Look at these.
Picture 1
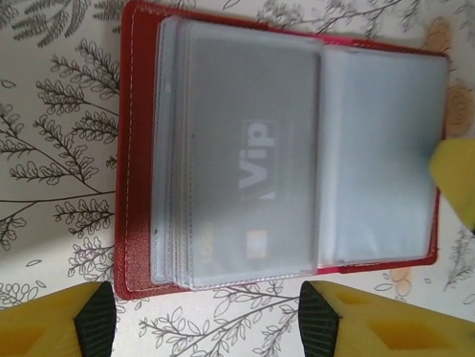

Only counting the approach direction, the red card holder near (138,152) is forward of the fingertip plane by 4.9 cm.
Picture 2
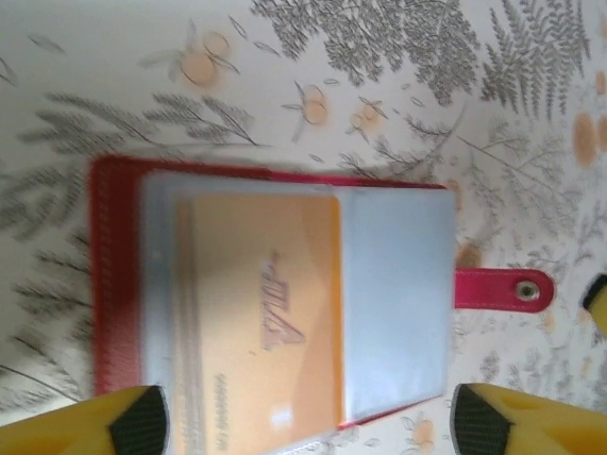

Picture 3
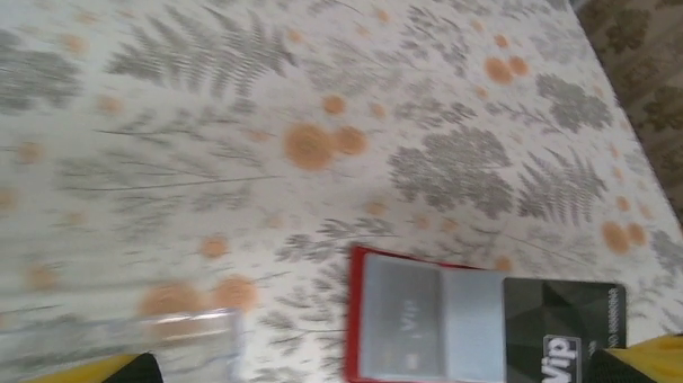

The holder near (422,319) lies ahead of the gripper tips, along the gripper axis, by 20.7 cm.
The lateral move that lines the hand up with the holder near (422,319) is 4.4 cm right.
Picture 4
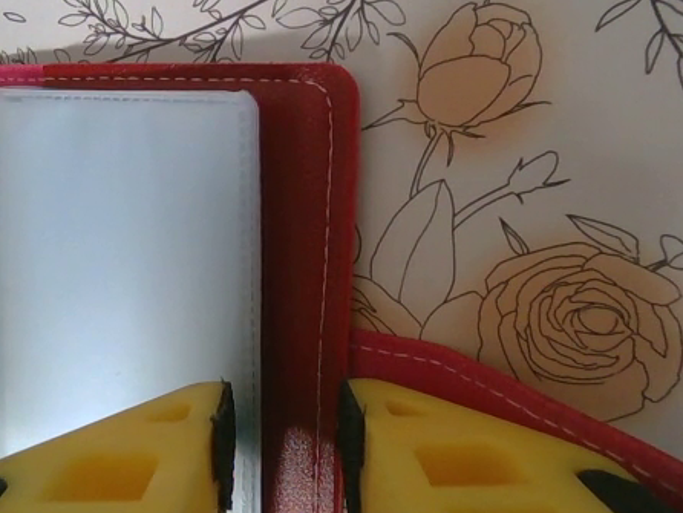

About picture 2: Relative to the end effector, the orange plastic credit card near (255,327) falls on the left.
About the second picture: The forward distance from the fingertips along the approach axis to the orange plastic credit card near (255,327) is 4.3 cm.
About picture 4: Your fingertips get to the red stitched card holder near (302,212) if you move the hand 0.2 cm right, 2.7 cm up and 1.4 cm forward.
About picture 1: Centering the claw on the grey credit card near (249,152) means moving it 1.7 cm right and 1.4 cm up.
